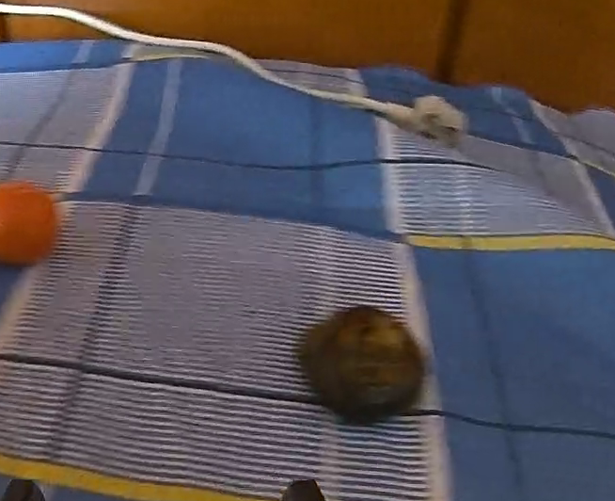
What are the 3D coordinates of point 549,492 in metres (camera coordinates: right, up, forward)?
(0.099, -0.087, 0.198)

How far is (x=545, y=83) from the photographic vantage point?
49.0 centimetres

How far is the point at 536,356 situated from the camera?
253mm

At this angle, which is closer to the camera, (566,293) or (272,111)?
(566,293)

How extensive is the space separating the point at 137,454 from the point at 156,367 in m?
0.039

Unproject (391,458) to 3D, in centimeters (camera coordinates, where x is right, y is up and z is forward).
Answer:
(3.3, -7.3, 19.8)

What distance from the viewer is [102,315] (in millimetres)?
226

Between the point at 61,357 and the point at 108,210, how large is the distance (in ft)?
0.314

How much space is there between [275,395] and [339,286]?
7.0 cm

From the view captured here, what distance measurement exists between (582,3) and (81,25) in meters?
0.433

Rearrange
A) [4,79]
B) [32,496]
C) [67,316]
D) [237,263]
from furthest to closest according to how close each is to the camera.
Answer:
[4,79], [237,263], [67,316], [32,496]

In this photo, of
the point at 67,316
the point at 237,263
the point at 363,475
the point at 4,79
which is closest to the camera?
the point at 363,475

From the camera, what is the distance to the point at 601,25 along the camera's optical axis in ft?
1.485

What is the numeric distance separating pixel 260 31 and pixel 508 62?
0.219m

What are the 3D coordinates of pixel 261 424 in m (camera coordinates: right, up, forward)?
(-0.015, -0.061, 0.199)

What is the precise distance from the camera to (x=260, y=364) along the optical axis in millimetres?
221

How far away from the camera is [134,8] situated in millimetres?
443

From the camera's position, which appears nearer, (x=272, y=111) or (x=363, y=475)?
(x=363, y=475)

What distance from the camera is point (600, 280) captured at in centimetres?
27.6

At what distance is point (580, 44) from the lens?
46.5 cm

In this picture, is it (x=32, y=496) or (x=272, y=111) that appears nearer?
(x=32, y=496)

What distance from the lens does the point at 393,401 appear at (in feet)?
0.657

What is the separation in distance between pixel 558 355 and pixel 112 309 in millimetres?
205
